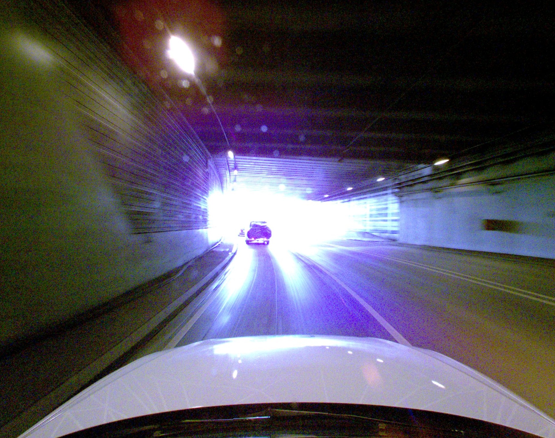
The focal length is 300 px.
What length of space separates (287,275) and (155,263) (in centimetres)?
362

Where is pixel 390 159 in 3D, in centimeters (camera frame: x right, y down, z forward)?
(611, -316, 1577)

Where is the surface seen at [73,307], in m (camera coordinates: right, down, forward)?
(-3.14, 1.35, 4.67)

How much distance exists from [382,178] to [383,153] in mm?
6532

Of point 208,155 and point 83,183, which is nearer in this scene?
point 83,183

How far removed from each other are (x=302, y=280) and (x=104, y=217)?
4.70 m

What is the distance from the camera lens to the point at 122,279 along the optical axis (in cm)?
619

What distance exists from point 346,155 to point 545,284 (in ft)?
34.5

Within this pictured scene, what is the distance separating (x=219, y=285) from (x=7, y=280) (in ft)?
14.2

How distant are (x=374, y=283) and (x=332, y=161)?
11.8m

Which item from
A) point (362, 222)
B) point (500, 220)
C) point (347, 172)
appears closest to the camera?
point (500, 220)

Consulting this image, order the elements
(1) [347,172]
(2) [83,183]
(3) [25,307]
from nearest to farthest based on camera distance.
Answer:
(3) [25,307] → (2) [83,183] → (1) [347,172]

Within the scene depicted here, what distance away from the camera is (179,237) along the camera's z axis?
10250mm

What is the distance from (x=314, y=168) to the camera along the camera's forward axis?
65.8ft

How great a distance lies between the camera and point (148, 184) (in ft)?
24.4

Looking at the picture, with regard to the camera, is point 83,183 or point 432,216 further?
point 432,216

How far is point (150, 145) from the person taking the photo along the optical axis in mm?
7648

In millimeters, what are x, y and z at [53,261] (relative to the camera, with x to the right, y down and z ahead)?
(-3166, 598, 4301)

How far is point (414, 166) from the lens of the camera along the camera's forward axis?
736 inches

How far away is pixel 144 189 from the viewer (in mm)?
7300

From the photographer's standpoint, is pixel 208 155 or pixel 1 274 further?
pixel 208 155

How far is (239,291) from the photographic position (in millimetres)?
6702

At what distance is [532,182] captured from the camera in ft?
37.2
